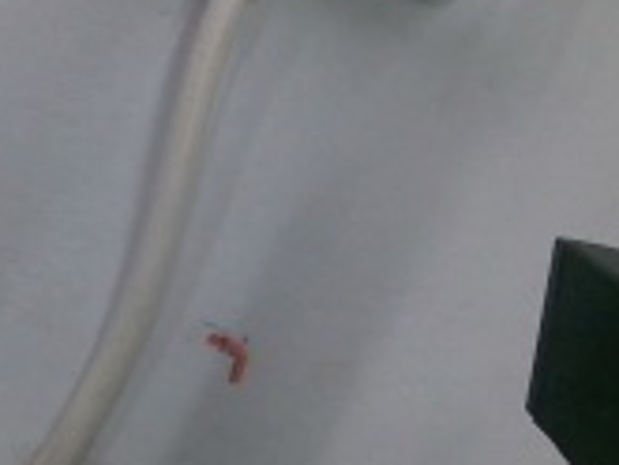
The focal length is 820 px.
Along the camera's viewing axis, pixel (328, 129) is 17 cm out.
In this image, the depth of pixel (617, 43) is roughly 18 cm.
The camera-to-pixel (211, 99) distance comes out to 16 cm.
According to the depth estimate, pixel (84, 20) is 17 cm from the camera.
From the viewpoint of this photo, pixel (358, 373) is 17 cm away.
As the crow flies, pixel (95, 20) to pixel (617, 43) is 11 cm.
